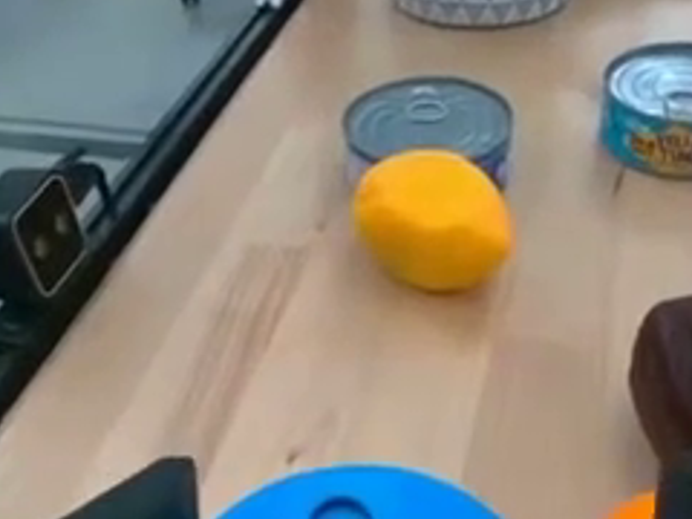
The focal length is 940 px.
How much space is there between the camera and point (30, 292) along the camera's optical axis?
40.9 cm

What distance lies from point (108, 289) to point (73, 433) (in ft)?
0.303

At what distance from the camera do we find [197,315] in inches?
16.67

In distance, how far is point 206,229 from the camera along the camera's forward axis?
477 millimetres

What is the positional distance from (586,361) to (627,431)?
1.55 inches

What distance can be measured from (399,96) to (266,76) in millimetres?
133

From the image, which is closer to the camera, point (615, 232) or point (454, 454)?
point (454, 454)

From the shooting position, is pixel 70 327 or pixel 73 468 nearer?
pixel 73 468

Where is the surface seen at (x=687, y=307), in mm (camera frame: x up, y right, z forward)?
(-17, 118, 321)

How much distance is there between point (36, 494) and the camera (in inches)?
13.65

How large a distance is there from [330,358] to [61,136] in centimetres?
195.4

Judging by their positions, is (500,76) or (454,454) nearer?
(454,454)

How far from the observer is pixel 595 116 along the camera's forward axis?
535 mm

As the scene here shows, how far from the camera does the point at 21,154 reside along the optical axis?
2.155 m

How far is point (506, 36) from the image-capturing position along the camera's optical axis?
2.041 ft

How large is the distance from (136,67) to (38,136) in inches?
14.28

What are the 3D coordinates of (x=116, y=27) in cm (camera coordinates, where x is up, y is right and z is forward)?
(64.7, -64.3, 268.7)

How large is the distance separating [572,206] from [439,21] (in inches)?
8.59

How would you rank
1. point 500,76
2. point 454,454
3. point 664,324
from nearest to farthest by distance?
point 664,324 < point 454,454 < point 500,76

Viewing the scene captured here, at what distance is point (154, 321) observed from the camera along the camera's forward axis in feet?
1.385

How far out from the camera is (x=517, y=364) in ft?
1.256

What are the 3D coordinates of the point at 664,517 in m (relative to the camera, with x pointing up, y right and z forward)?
(-0.029, 0.036, 0.104)

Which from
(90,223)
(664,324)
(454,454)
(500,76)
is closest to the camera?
(664,324)
